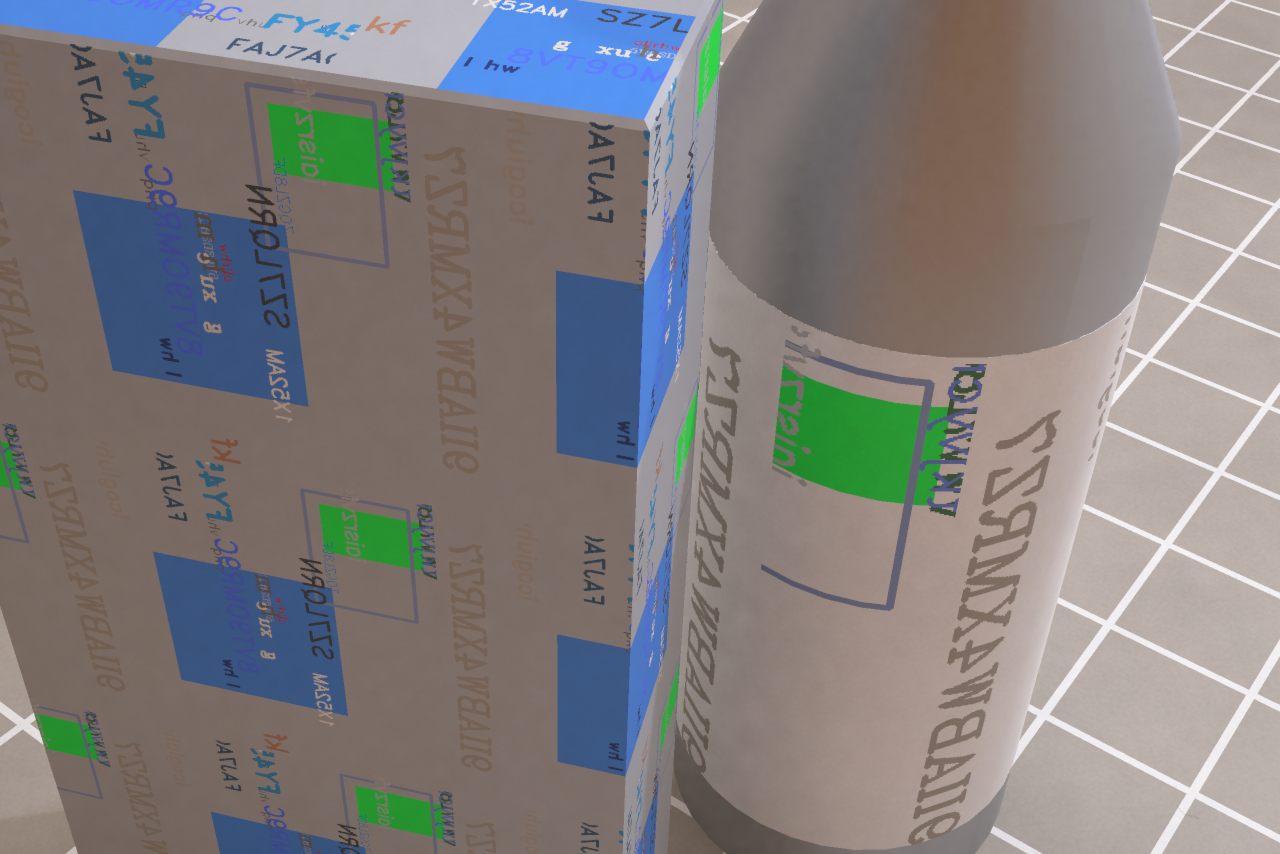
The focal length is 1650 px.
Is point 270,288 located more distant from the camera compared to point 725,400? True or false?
False

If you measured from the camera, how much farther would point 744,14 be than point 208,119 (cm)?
40.7

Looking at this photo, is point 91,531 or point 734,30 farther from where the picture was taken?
point 734,30

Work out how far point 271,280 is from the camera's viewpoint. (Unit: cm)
18.2

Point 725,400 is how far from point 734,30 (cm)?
34.7

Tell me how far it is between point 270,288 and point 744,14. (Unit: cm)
42.3

